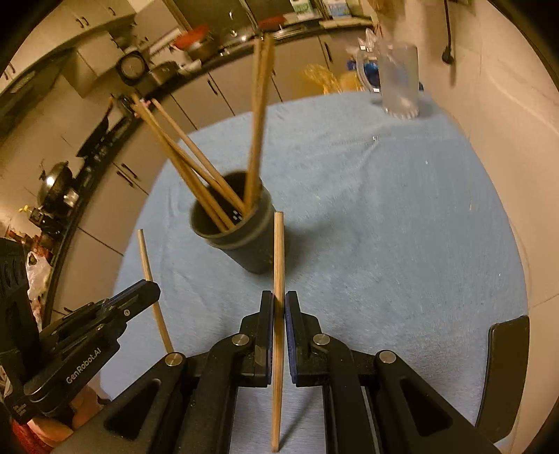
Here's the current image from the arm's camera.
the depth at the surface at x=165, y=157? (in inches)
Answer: Its depth is about 46 in.
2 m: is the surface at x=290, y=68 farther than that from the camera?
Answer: No.
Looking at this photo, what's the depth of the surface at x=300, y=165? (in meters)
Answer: Approximately 0.32 m.
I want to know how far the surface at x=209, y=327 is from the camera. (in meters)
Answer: I'd estimate 0.25 m.
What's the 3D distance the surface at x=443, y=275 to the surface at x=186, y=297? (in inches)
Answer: Estimated: 13 in.
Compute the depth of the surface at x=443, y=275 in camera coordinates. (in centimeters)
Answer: About 18 cm from the camera.
